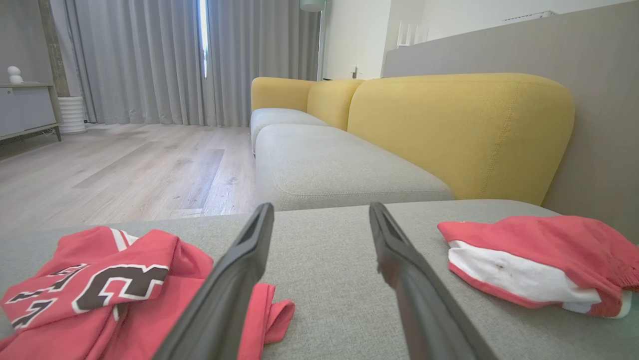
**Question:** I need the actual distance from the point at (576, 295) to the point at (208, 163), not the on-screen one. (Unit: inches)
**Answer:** 75.9

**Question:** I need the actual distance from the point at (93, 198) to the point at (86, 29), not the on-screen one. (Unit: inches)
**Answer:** 109.3

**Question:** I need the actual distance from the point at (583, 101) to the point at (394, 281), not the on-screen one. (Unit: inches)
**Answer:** 40.4

